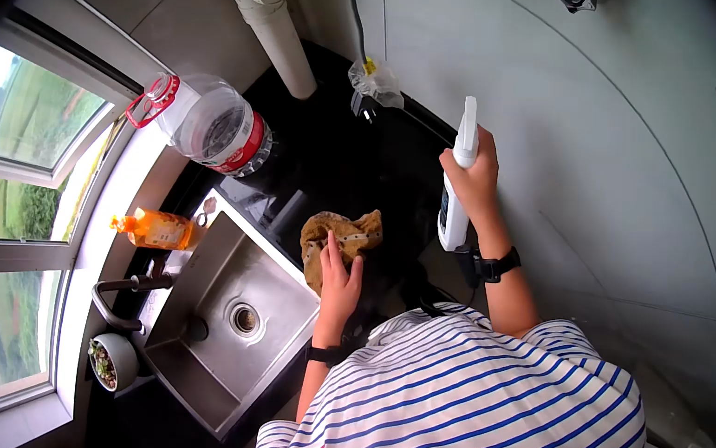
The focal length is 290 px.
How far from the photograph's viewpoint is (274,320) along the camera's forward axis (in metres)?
0.830

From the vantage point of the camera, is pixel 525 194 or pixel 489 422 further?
pixel 525 194

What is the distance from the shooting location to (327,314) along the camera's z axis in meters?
0.443

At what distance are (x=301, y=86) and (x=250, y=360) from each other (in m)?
0.829

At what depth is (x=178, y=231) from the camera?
24.87 inches

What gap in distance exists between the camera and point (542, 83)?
1.330 ft

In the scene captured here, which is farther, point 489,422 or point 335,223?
point 335,223

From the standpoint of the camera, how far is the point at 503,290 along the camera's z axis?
36.5cm

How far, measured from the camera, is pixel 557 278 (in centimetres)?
59.2

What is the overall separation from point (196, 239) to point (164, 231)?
11.5 centimetres

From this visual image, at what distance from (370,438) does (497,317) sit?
27.6 centimetres

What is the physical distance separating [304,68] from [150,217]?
492 millimetres

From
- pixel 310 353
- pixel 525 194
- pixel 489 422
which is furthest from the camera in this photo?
pixel 525 194

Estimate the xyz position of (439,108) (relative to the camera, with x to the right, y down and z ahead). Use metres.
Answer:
(0.171, -0.253, 0.562)

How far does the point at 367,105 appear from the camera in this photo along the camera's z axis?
44.2 centimetres

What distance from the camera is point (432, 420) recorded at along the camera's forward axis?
0.185m

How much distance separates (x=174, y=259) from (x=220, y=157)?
0.378m

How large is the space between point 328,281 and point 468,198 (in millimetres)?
261

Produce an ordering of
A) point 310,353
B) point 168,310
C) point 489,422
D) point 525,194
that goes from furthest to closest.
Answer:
point 168,310
point 525,194
point 310,353
point 489,422

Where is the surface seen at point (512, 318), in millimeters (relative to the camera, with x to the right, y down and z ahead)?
(223, 131, 353)

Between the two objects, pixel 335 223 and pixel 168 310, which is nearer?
pixel 335 223

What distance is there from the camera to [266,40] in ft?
1.564

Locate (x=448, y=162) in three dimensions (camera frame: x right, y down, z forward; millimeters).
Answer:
(123, -87, 373)
